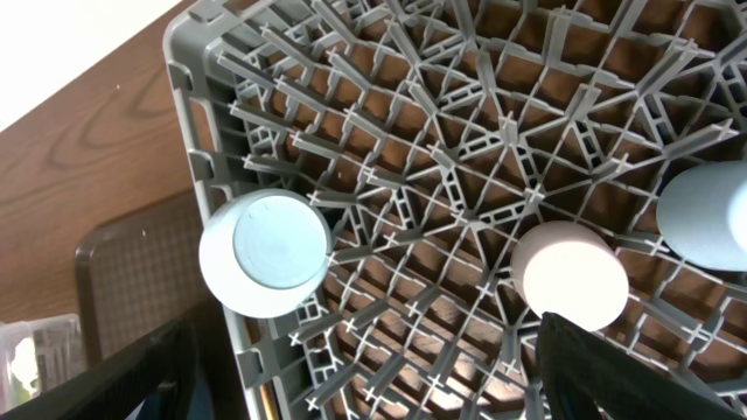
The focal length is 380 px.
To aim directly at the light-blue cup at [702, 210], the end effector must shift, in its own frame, down.
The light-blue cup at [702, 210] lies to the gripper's right.
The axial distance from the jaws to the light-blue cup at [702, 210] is 13.4 centimetres.
